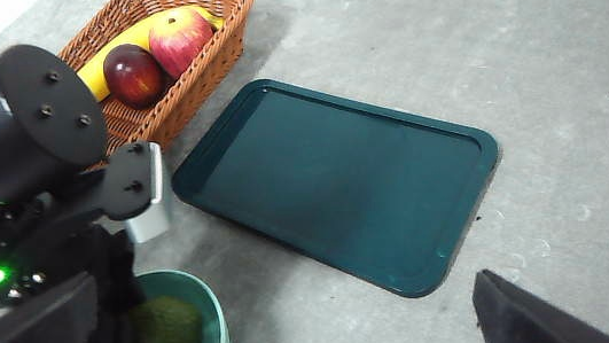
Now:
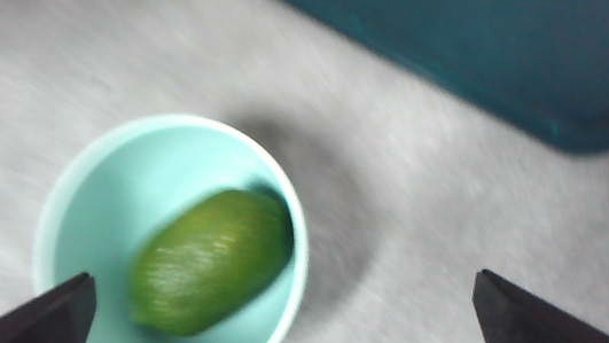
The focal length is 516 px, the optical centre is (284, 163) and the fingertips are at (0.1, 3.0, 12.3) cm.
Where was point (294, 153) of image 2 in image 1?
[237, 314]
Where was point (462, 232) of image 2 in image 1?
out of view
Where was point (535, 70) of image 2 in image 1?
[380, 248]
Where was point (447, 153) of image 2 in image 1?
[335, 304]
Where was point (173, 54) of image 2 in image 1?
[161, 259]
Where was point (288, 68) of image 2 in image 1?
[234, 261]
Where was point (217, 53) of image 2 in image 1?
[188, 256]
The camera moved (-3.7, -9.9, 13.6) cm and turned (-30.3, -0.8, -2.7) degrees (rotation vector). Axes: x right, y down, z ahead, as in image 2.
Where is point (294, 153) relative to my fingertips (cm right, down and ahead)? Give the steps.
In image 1: (237, 314)
Lens distortion: small
Corrected for the turn = (237, 314) rotated by (30.3, 0.8, 2.7) degrees = (244, 32)
Disparity in y = 32 - 153 = -121 px
Pixels from centre = 32 - 163 = -131 px
Depth = (focal length · move down - pixels from centre · move ahead) / disparity = (516 · (-9.9) - (-131) · 13.6) / (-121) = (-5108.4 - (-1781.6)) / (-121) = -3326.8 / (-121) = 27.5 cm
Right of the camera = (x - centre x) · depth / focal length = (294 - 284) · 27.5 / 516 = 0.5 cm
Down from the camera = (y - centre y) · depth / focal length = (153 - 163) · 27.5 / 516 = -0.5 cm
Offset = (right, down, depth) - fingertips = (0.5, -0.5, 27.5) - (0.1, 3.0, 12.3) = (0.4, -3.5, 15.2) cm
Between the fingers? no
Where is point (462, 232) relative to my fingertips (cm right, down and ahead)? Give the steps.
In image 1: out of view, so can't triangulate
Depth ≈ 24.7 cm
Right of the camera = (x - centre x) · depth / focal length = (462 - 284) · 24.7 / 516 = 8.5 cm
Down from the camera = (y - centre y) · depth / focal length = (232 - 163) · 24.7 / 516 = 3.3 cm
Offset = (right, down, depth) - fingertips = (8.5, 3.3, 24.7) - (0.1, 3.0, 12.3) = (8.4, 0.3, 12.4) cm
Between the fingers? no
